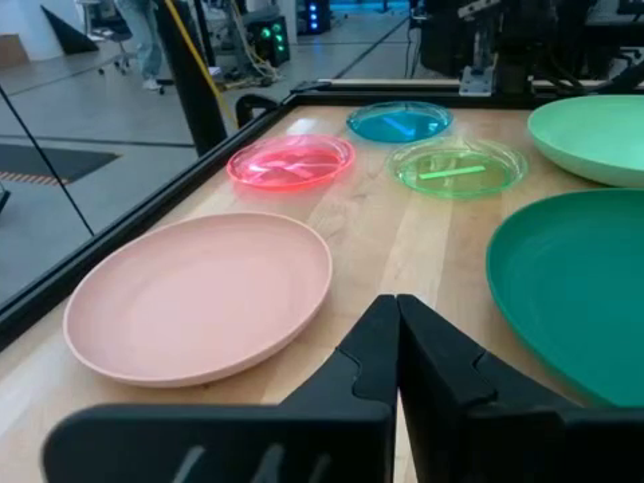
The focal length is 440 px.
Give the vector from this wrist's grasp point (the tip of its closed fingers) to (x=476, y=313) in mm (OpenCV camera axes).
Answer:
(98, 34, 211)

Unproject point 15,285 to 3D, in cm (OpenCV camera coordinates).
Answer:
(-150.0, 21.5, 223.2)

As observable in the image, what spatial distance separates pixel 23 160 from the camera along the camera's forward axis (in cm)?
371.0

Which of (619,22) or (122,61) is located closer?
(619,22)

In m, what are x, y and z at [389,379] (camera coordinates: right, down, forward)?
(0.010, 0.021, 0.064)

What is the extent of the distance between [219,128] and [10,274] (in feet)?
4.71

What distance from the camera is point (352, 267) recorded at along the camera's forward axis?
1.266 ft

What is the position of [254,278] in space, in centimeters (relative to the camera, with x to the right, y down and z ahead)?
(-5.9, 3.3, 38.9)

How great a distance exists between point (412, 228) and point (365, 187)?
10.7cm

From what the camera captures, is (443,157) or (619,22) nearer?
(443,157)

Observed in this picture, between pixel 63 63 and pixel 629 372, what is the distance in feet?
23.40

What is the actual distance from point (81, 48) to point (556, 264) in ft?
22.91

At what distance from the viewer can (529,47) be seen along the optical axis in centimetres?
64.0

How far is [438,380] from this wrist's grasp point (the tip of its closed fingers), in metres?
0.04

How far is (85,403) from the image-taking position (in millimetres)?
295

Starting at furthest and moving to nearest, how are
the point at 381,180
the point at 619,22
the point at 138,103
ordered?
1. the point at 138,103
2. the point at 619,22
3. the point at 381,180

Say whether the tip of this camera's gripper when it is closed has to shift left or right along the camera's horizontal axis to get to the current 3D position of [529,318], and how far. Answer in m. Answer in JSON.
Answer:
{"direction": "right", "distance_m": 0.125}

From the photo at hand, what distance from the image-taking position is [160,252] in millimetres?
434

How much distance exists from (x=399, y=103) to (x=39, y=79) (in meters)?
6.25

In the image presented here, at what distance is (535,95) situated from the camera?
2.219 feet

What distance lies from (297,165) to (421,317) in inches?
19.85

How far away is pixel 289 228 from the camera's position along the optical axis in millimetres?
429

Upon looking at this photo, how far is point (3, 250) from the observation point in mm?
2536

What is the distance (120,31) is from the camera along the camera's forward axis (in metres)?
5.58

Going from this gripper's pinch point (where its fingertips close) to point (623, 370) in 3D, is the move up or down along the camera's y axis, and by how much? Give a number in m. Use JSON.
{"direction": "down", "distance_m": 0.059}

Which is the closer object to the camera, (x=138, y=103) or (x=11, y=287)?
(x=11, y=287)

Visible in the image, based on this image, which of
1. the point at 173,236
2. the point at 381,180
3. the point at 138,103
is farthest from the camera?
the point at 138,103
